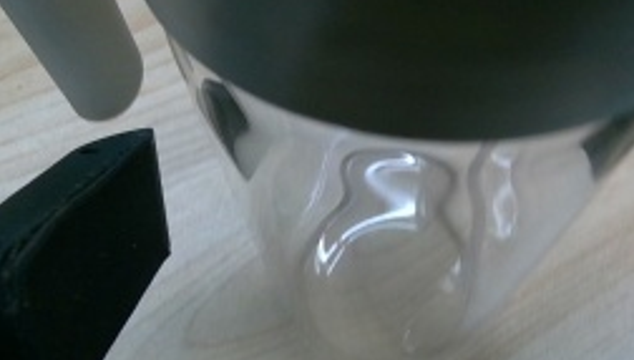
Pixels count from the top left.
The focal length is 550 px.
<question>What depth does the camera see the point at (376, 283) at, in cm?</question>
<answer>roughly 15.1 centimetres</answer>
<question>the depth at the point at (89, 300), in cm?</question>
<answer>roughly 7.6 centimetres</answer>
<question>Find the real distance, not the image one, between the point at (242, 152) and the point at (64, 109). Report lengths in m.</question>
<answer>roughly 0.062 metres</answer>
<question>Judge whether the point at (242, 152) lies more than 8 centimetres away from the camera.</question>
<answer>yep</answer>
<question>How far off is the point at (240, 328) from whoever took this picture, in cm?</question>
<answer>roughly 15.1 centimetres</answer>
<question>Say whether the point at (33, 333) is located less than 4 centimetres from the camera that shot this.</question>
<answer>nope</answer>
